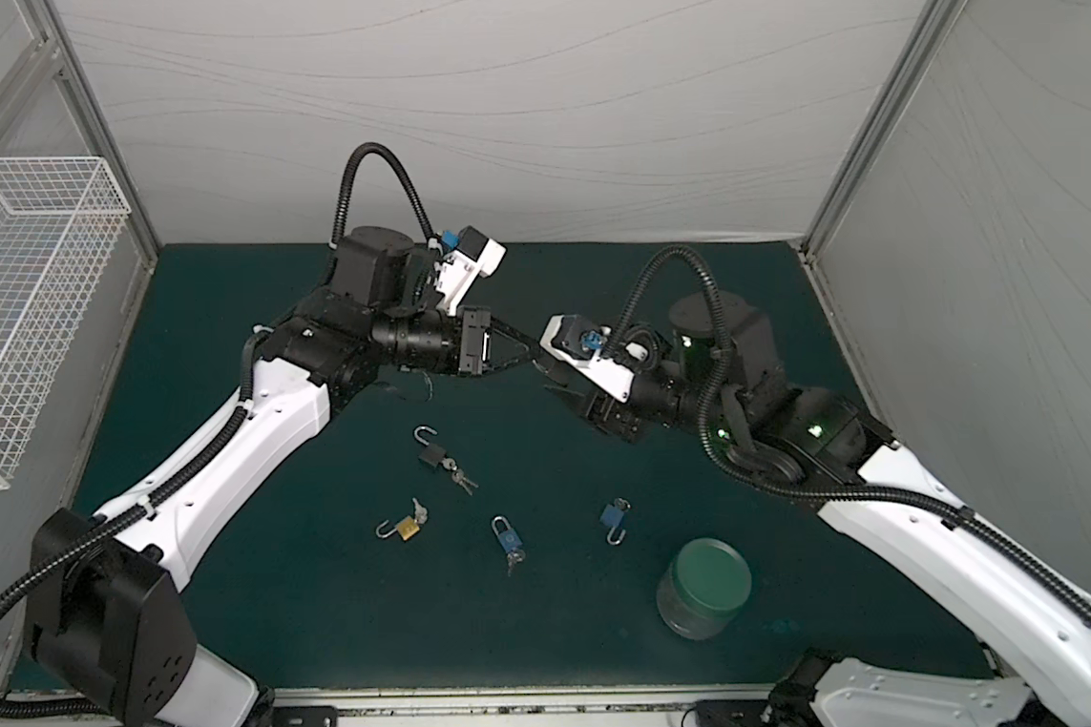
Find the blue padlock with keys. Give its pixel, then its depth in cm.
(511, 543), 89.4 cm
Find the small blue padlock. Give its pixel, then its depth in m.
(613, 514), 0.923 m
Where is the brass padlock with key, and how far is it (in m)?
(410, 527), 0.906 m
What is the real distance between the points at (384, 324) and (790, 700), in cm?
52.5
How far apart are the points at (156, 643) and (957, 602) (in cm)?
51.0
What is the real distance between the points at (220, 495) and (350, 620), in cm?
43.8
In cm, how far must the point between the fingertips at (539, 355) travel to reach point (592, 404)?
9.5
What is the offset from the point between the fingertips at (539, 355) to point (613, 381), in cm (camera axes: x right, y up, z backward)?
5.4, -1.7, 9.4
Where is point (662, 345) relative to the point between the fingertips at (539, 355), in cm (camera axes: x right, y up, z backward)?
10.8, 1.3, 6.0
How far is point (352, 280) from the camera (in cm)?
60.3
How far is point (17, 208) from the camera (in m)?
0.823
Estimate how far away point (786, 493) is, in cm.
50.0
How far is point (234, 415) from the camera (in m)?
0.504
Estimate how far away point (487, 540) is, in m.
0.899
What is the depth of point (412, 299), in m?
0.648
